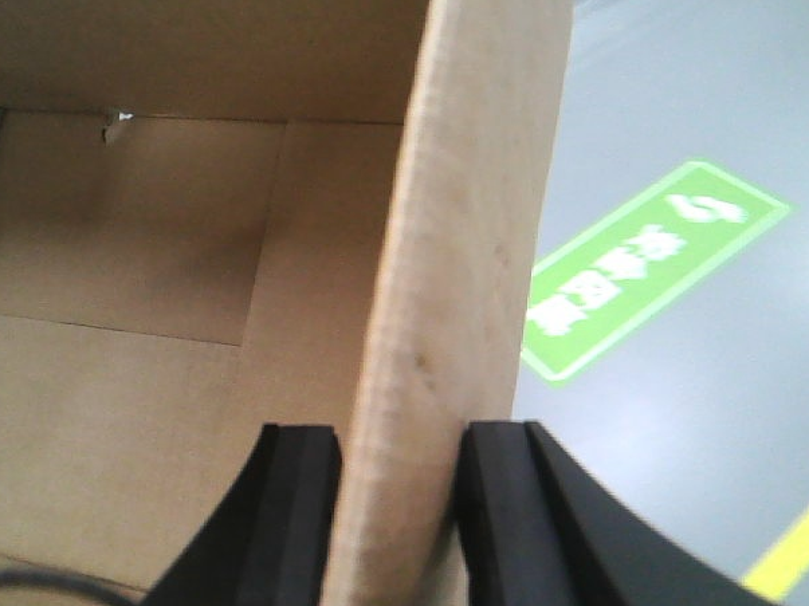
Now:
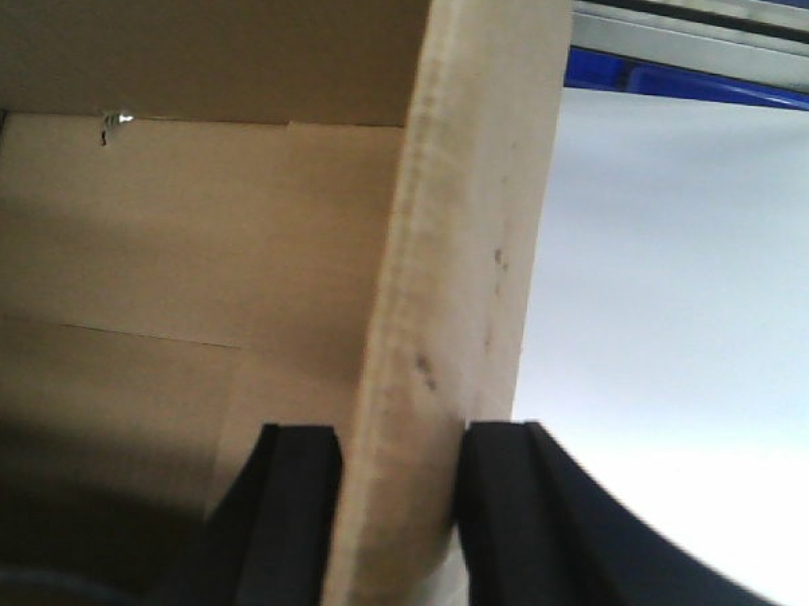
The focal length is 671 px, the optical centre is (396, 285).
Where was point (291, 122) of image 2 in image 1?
[291, 120]
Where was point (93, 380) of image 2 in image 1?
[101, 377]
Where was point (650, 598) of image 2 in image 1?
on the gripper
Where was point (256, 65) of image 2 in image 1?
[263, 66]
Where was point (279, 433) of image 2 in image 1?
on the gripper
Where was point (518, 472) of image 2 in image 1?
on the gripper
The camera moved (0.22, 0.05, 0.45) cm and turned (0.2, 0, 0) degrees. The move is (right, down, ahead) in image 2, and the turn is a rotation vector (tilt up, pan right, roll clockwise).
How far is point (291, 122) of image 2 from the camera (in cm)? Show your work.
In image 1: (291, 120)
Lens distortion: small
With the camera's turn undone = (291, 120) rotated by (-0.2, 0, 0) degrees = (291, 122)
Shift in x = 291 - 291 = 0 px, too small to triangulate
Depth: about 37.2 cm
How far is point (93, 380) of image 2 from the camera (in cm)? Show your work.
In image 1: (101, 377)
Lens distortion: small
With the camera's turn undone = (101, 377) rotated by (-0.2, 0, 0) degrees = (101, 379)
Shift in x = 101 - 93 = 8 px, too small to triangulate
Depth: about 36.5 cm
